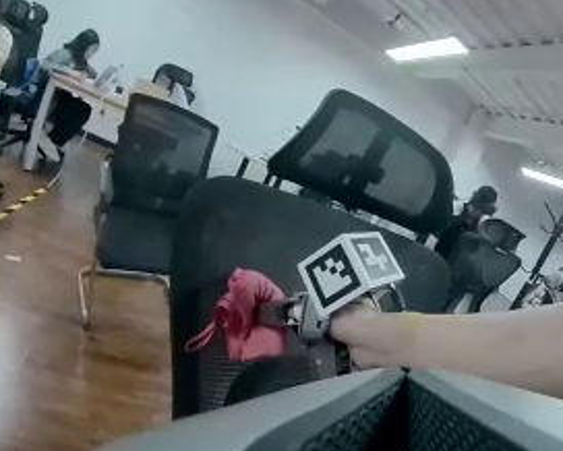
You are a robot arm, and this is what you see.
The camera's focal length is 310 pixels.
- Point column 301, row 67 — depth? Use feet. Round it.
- Roughly 12 feet.
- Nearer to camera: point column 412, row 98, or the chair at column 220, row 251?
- Looks like the chair at column 220, row 251.
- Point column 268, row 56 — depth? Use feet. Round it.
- That's 12 feet.
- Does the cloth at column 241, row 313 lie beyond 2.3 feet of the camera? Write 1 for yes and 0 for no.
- 0
